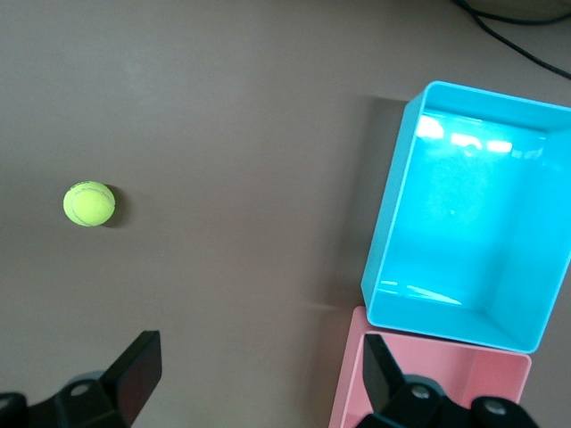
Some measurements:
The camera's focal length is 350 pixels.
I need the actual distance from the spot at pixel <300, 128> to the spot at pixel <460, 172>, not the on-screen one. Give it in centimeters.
25.8
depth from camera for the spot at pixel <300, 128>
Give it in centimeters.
52.0
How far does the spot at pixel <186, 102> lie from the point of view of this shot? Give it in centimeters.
51.5
